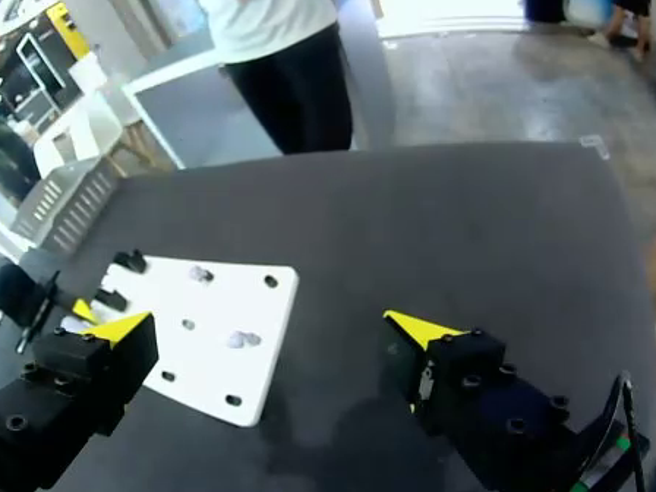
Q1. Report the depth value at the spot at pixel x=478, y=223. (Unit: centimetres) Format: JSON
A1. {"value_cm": 28}

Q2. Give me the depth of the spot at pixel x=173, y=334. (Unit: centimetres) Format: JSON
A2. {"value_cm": 29}

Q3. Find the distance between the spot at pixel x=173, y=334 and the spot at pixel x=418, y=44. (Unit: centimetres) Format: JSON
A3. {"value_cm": 252}

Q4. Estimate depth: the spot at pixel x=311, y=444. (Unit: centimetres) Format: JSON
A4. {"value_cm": 21}

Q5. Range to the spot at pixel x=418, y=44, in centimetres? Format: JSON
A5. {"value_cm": 198}

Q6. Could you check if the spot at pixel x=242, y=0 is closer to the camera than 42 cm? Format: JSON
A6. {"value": false}

